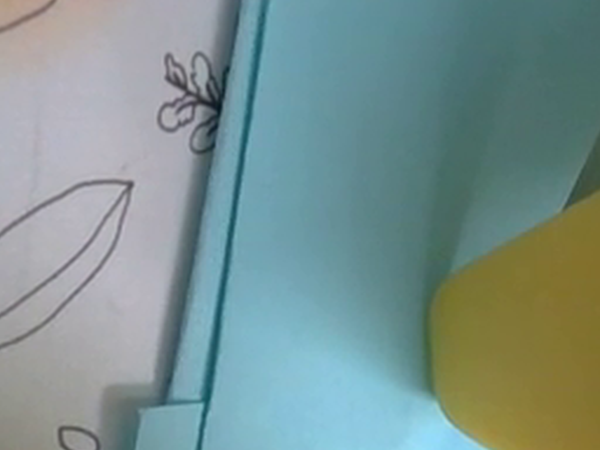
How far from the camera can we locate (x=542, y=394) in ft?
0.269

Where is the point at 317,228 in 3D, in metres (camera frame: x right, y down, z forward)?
(0.002, 0.001, 0.091)

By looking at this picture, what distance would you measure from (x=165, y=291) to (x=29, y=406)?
16 millimetres

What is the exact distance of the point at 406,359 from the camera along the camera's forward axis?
101mm

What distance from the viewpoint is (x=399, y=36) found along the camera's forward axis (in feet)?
0.320

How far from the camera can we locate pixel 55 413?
7.3 cm

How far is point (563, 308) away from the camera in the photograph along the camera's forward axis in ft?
0.261

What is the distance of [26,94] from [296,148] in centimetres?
2.8

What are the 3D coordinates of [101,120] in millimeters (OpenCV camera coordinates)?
(-16, -8, 75)

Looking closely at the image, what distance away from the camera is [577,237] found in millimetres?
78

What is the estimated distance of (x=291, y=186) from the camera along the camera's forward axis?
0.088 metres

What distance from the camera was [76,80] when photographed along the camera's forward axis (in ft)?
0.238

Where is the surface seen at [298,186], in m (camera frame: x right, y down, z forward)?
(0.000, -0.003, 0.089)

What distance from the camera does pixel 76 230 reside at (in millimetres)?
73

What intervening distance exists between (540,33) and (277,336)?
0.054 m

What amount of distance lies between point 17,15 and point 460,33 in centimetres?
5.3

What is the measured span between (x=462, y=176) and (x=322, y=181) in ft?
0.074

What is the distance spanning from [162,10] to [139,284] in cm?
2.3
